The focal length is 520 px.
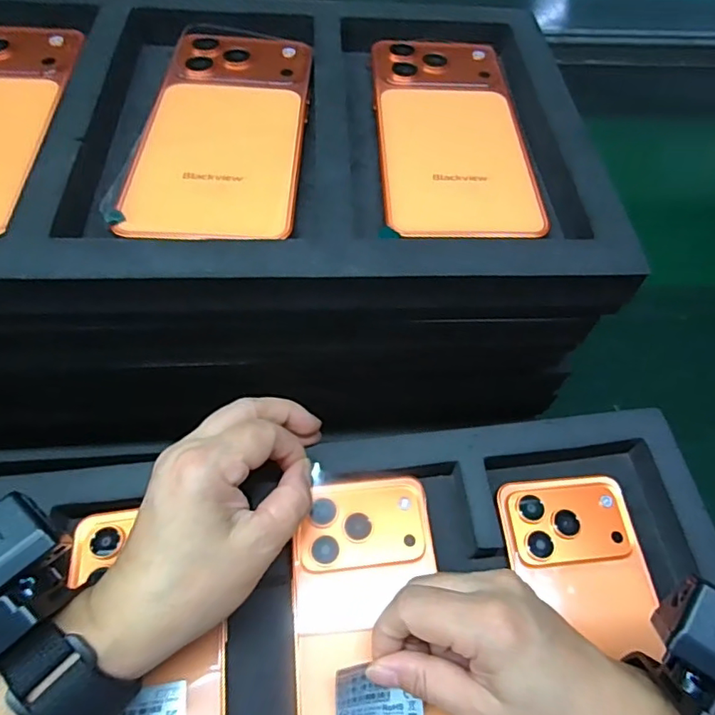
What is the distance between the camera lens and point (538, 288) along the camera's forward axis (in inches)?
8.54

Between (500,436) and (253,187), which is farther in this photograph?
(500,436)

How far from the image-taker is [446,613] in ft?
0.694

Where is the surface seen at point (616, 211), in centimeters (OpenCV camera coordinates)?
(11.4, -6.4, 22.3)

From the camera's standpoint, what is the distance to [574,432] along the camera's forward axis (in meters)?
0.304

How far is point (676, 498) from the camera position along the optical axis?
11.07 inches

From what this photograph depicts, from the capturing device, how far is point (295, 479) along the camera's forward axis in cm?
25.3

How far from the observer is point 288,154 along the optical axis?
26.0 centimetres

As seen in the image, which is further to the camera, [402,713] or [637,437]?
[637,437]

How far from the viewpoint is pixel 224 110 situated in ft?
0.909

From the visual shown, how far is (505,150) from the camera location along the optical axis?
0.264 meters

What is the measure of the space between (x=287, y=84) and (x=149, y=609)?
0.264 m

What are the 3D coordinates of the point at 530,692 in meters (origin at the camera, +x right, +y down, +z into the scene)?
(0.067, 0.130, 0.194)

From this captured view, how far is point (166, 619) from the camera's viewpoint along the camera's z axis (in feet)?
0.687

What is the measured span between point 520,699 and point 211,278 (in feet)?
0.661

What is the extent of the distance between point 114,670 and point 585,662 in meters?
0.186

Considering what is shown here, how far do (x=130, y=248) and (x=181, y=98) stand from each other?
11.8cm

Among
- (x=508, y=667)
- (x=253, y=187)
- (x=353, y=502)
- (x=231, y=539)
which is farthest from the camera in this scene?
(x=353, y=502)

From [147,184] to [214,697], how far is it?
0.782ft

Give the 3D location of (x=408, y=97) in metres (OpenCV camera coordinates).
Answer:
(0.029, -0.142, 0.288)

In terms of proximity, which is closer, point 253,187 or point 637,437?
point 253,187

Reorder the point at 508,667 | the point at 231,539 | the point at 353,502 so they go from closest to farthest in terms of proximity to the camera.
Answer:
the point at 508,667
the point at 231,539
the point at 353,502

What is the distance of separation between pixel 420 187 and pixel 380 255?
0.055 m
